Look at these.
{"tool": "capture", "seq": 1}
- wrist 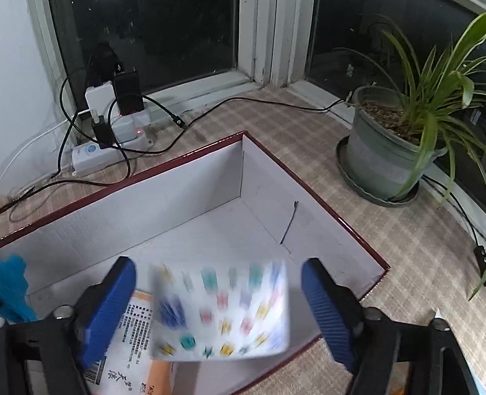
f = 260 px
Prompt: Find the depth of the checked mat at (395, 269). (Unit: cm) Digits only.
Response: 27.5

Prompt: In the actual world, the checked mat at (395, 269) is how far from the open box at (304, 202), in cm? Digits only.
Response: 17.2

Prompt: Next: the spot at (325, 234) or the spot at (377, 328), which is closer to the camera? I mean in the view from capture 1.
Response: spot at (377, 328)

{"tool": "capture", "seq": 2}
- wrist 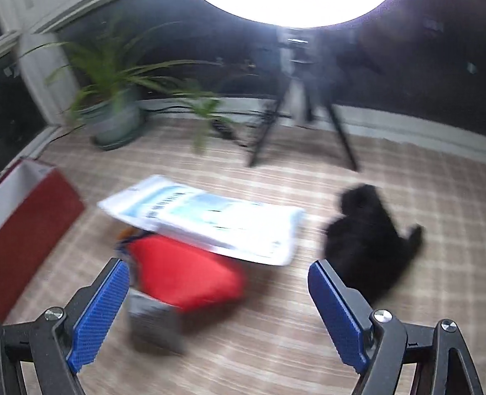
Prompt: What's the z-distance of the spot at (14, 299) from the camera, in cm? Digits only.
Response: 26.8

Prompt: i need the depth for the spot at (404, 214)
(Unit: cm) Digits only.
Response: 30.5

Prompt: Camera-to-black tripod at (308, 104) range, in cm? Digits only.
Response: 41.8

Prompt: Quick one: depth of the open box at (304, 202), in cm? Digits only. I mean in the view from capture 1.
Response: 22.2

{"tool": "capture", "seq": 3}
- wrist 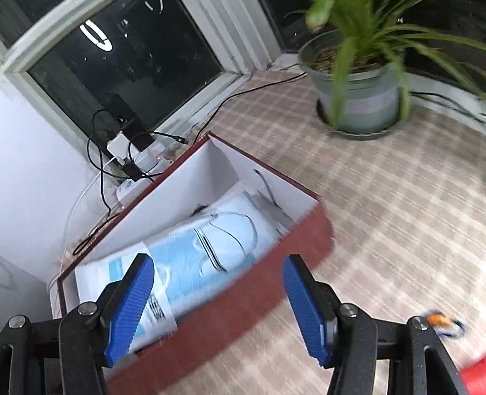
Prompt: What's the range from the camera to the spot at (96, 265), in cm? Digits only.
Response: 26.7

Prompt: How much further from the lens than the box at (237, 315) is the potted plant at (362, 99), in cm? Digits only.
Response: 6.3

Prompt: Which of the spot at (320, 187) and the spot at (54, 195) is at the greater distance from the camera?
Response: spot at (54, 195)

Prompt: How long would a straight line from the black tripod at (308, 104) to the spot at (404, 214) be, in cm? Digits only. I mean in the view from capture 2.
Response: 24.0

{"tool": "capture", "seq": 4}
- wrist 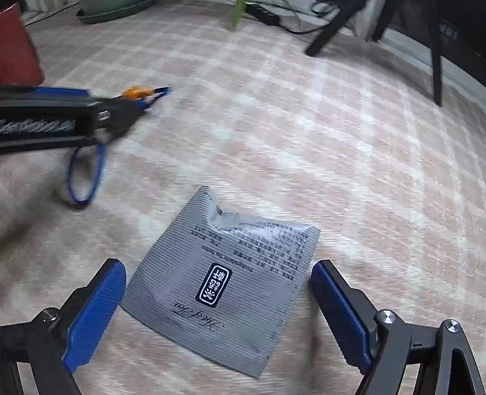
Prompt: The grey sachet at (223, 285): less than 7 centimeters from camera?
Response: No

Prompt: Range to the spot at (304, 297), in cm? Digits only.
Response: 11.6

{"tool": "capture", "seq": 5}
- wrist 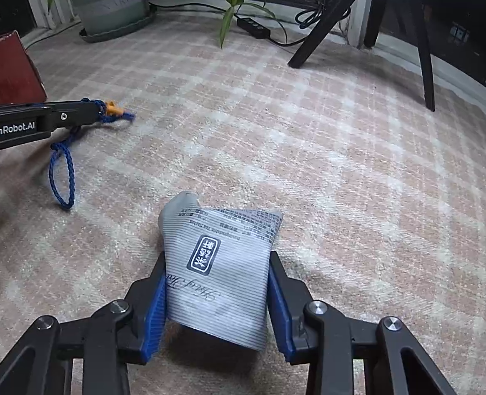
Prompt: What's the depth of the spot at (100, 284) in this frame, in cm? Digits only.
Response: 12.2

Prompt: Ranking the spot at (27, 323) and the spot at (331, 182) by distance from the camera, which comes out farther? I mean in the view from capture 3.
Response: spot at (331, 182)

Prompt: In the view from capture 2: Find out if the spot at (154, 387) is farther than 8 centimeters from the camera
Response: Yes

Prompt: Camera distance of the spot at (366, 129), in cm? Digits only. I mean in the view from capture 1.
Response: 29.3

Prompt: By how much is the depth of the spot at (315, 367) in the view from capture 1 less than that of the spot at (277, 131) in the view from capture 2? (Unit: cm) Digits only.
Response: 26.4

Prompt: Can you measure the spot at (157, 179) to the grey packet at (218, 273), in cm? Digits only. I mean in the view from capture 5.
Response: 8.6

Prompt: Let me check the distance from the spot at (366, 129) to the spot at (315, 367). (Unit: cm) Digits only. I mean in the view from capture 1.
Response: 27.5

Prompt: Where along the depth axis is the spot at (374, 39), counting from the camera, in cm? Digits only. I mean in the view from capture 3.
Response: 24.5

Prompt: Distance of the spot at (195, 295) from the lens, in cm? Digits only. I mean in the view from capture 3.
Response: 23.9

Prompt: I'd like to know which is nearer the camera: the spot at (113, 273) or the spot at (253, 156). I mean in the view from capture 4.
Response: spot at (113, 273)

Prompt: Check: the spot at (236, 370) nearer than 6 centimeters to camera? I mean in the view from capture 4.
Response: No

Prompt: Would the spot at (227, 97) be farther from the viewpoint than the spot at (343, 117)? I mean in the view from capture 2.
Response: Yes

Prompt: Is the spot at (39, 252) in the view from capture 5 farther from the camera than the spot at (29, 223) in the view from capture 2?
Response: No

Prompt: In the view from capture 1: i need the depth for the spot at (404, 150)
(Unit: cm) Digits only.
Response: 26.0

